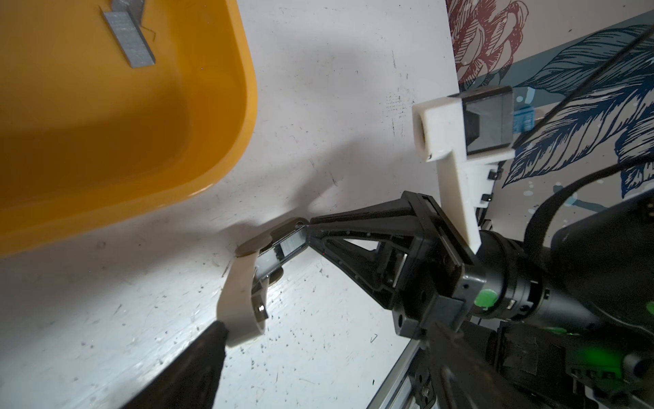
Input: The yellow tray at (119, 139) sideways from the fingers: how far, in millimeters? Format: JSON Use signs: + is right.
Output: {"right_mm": -110}
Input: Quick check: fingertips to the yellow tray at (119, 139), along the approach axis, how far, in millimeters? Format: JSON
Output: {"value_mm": 65}
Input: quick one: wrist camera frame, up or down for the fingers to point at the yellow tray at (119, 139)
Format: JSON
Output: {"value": "up"}
